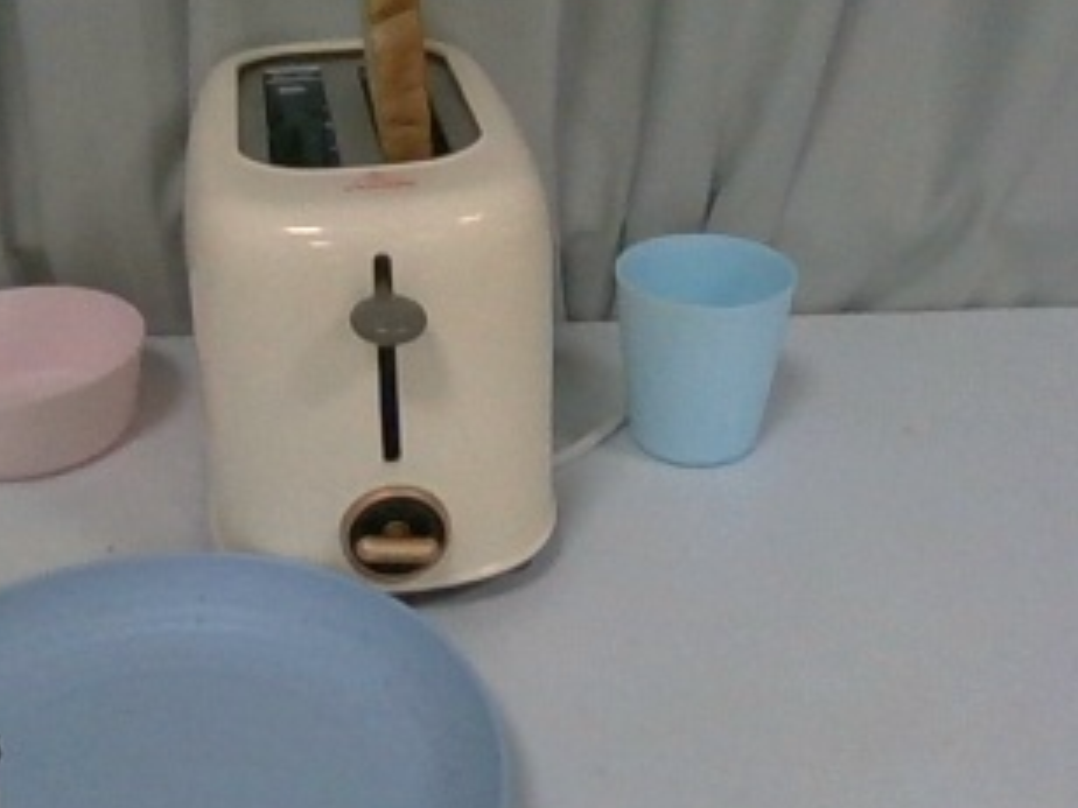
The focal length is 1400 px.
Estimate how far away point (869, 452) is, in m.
0.622
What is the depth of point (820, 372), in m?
0.684
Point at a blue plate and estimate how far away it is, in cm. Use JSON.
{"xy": [257, 764], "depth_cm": 45.8}
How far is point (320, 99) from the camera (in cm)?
57.2
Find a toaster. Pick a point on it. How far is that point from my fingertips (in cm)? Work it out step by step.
Where the fingertips would meet: pixel (503, 729), depth ≈ 10.0 cm
Toaster: pixel (372, 302), depth ≈ 45.7 cm
Forward = object depth - fingertip depth = 45.7 - 10.0 = 35.7 cm
Right of the fingertips ≈ -1.5 cm
Down from the fingertips ≈ -6.0 cm
Total distance = √(forward² + right² + down²) = √(35.7² + (-1.5)² + (-6.0)²) = 36.2 cm
